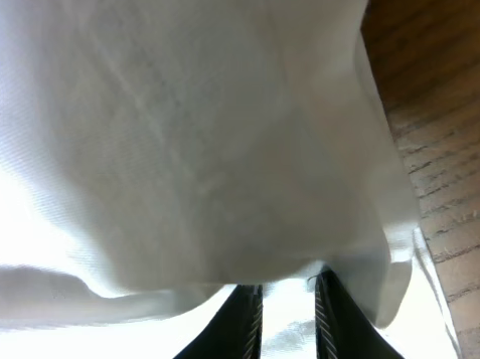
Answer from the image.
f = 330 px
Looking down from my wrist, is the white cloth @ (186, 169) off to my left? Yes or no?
yes
